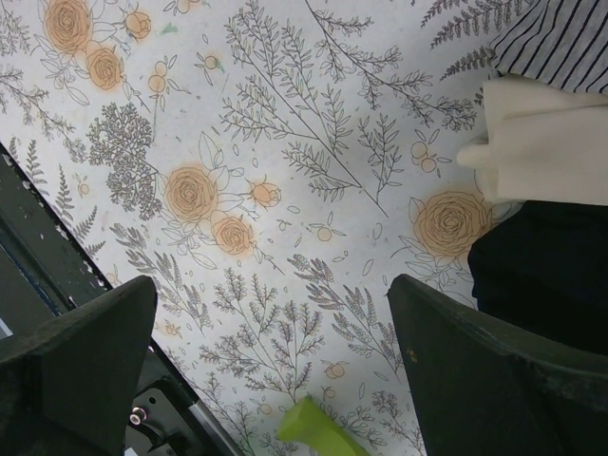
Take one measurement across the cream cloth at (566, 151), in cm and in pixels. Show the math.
Real span: about 4.9 cm
Endpoints: (564, 202), (569, 93)
Apparent span = sqrt((569 - 564)^2 + (202 - 93)^2) = 109 px
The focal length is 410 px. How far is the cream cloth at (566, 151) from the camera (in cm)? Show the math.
Distance = focal length * real span / apparent span = 410 * 4.9 / 109 = 18.4 cm
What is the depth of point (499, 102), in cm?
19.9
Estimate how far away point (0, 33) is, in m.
0.303
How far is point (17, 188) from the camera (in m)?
0.334
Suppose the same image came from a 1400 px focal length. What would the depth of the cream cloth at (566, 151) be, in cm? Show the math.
Distance = focal length * real span / apparent span = 1400 * 4.9 / 109 = 62.9 cm
